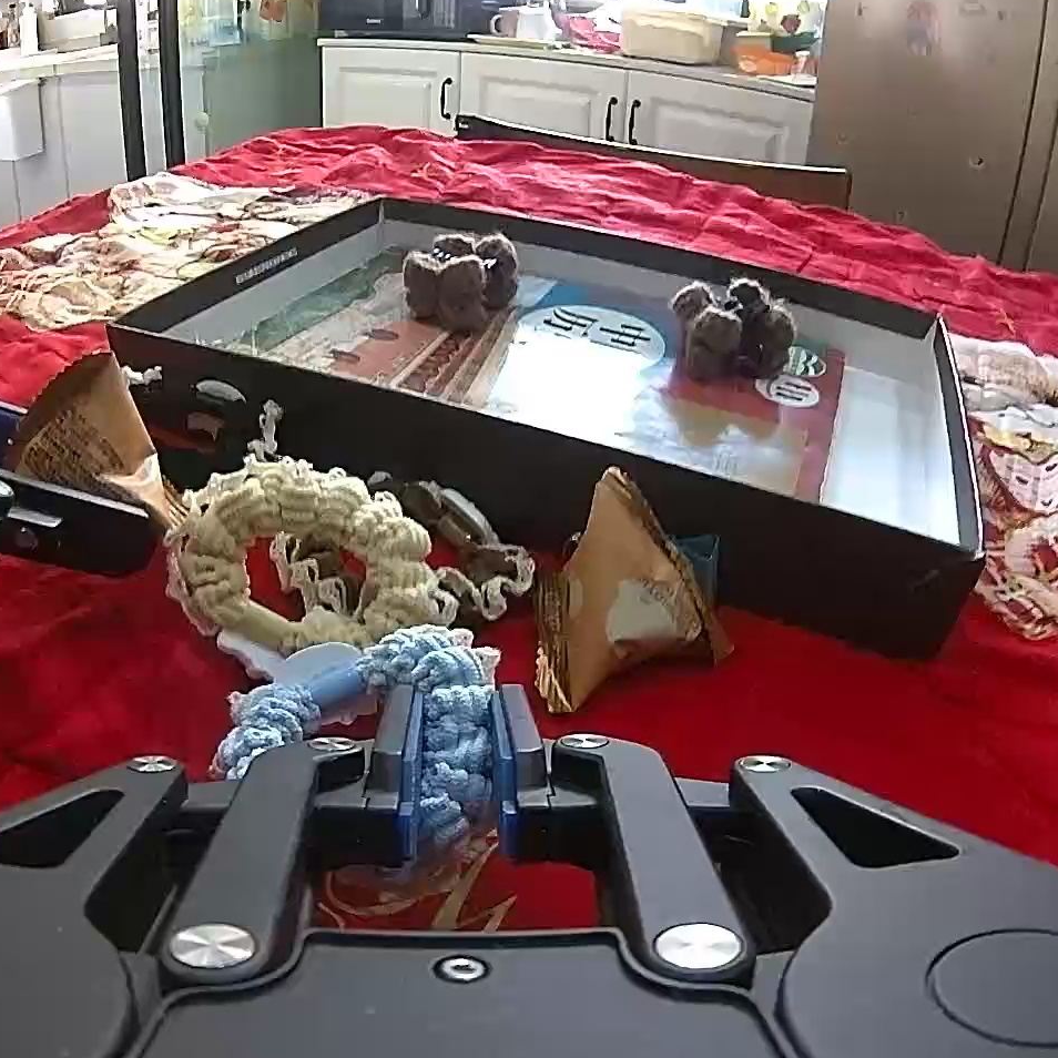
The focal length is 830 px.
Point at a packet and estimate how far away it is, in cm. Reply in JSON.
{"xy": [627, 600], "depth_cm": 20.5}
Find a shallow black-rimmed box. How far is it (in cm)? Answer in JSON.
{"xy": [861, 535], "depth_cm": 20.8}
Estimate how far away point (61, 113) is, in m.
2.43
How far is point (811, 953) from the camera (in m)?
0.05
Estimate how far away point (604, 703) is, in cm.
20.8
